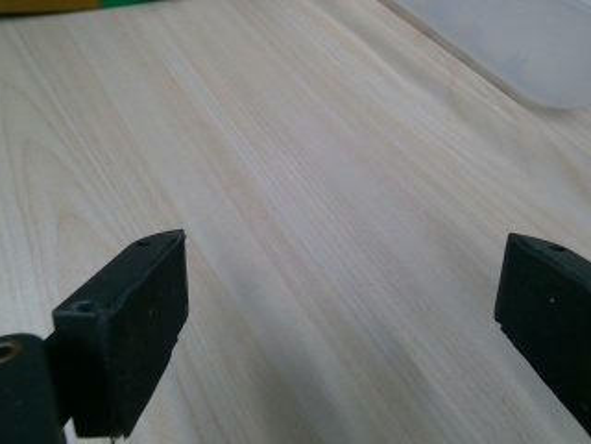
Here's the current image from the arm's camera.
**Question:** Where along the depth axis is the point at (x=366, y=60), counting from the camera?
**Answer:** 200 millimetres

**Question:** How far from the camera would you say the point at (x=567, y=276) is?
**Answer:** 73 millimetres

**Question:** Could you check which is nearer to the camera, the point at (x=554, y=98) or the point at (x=388, y=245)?
**Answer:** The point at (x=388, y=245)

**Question:** Work out how far the point at (x=0, y=49) is from the camera's viewpoint.
**Answer:** 203 millimetres

